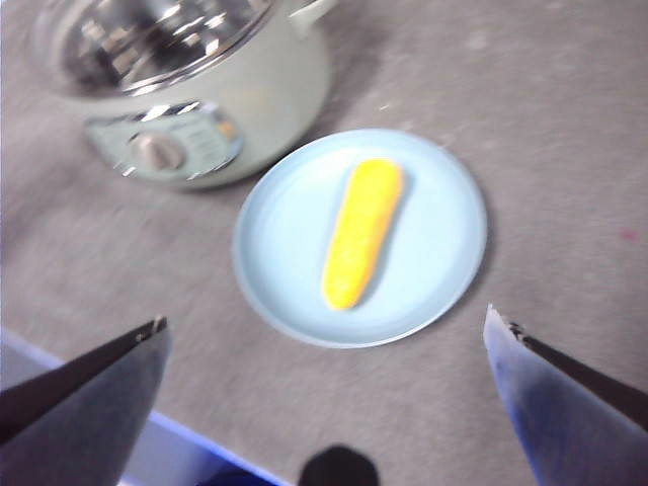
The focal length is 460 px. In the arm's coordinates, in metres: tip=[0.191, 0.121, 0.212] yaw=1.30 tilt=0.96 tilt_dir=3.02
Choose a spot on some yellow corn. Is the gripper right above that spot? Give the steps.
Yellow corn: at (375, 186)
Going straight down, the gripper lands at: (389, 444)
Gap right in the picture ≈ 0.003 m
Gap up in the picture ≈ 0.179 m
Picture right, in the arm's axes = (cos(yaw), sin(yaw)) = (cos(1.30), sin(1.30)) = (0.267, 0.964)
Picture up, in the arm's axes = (-sin(yaw), cos(yaw)) = (-0.964, 0.267)
Move = gap right × picture right + gap up × picture up = 0.003 × (0.267, 0.964) + 0.179 × (-0.964, 0.267) = (-0.172, 0.051) m
Target = tip + move = (0.191, 0.121) + (-0.172, 0.051) = (0.019, 0.172) m
Length of the move = √((-0.172)² + 0.051²) = 0.179 m
Lined up (within 0.02 m)? 0.179 ≥ 0.02, so no
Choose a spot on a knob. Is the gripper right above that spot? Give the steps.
Knob: at (156, 151)
Going straight down, the gripper lands at: (389, 444)
Gap right in the picture ≈ -0.168 m
Gap up in the picture ≈ 0.209 m
Picture right, in the arm's axes = (cos(yaw), sin(yaw)) = (cos(1.30), sin(1.30)) = (0.267, 0.964)
Picture up, in the arm's axes = (-sin(yaw), cos(yaw)) = (-0.964, 0.267)
Move = gap right × picture right + gap up × picture up = -0.168 × (0.267, 0.964) + 0.209 × (-0.964, 0.267) = (-0.246, -0.106) m
Target = tip + move = (0.191, 0.121) + (-0.246, -0.106) = (-0.055, 0.015) m
Length of the move = √((-0.246)² + (-0.106)²) = 0.268 m
Lined up (within 0.02 m)? 0.268 ≥ 0.02, so no
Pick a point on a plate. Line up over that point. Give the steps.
Plate: at (435, 242)
Going straight down, the gripper lands at: (389, 444)
Gap right in the picture ≈ 0.046 m
Gap up in the picture ≈ 0.144 m
Picture right, in the arm's axes = (cos(yaw), sin(yaw)) = (cos(1.30), sin(1.30)) = (0.267, 0.964)
Picture up, in the arm's axes = (-sin(yaw), cos(yaw)) = (-0.964, 0.267)
Move = gap right × picture right + gap up × picture up = 0.046 × (0.267, 0.964) + 0.144 × (-0.964, 0.267) = (-0.127, 0.083) m
Target = tip + move = (0.191, 0.121) + (-0.127, 0.083) = (0.064, 0.204) m
Length of the move = √((-0.127)² + 0.083²) = 0.152 m
Lined up before moving (within 0.02 m)? 0.152 ≥ 0.02, so no
